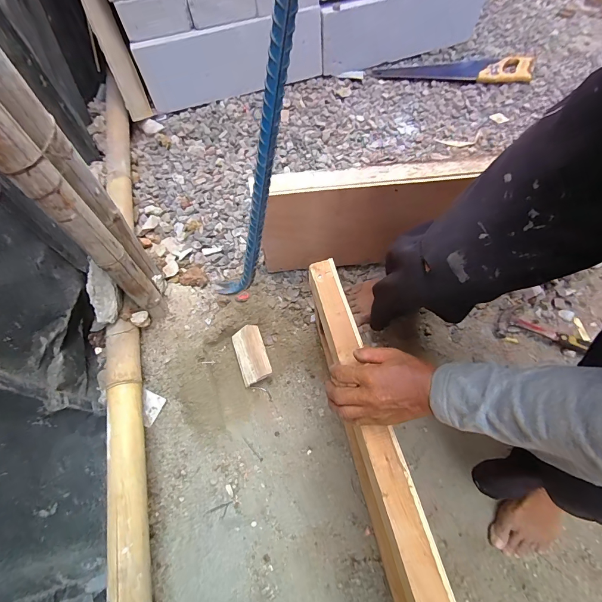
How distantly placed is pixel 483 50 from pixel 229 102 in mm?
973

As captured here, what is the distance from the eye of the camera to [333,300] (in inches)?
21.38

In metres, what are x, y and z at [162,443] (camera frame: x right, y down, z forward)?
(-0.283, 0.291, 0.692)

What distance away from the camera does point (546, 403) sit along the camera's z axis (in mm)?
279

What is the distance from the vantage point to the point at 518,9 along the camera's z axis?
1.434 m

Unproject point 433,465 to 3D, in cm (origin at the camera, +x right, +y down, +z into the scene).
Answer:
(26.8, 33.4, 68.6)

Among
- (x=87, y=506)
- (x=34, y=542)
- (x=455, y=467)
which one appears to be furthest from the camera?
(x=455, y=467)

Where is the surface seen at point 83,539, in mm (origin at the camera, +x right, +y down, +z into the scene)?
(-343, 377, 536)

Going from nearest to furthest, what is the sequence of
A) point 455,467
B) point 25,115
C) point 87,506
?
point 25,115 < point 87,506 < point 455,467

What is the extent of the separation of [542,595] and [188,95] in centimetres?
157.2

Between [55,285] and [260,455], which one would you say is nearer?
[55,285]

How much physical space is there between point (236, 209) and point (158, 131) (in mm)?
467

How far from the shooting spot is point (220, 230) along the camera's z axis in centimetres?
91.9

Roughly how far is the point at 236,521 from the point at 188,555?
0.099 metres

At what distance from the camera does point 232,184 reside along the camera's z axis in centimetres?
100.8

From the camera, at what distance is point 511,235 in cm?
35.4

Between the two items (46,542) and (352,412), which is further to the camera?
(46,542)

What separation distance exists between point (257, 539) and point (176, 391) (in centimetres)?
32.4

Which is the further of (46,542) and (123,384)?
(123,384)

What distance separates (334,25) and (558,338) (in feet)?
3.802

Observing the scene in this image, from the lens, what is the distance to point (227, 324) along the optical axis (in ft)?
2.515

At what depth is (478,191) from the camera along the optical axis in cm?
38.0

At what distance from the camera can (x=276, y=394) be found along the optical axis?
74.8cm
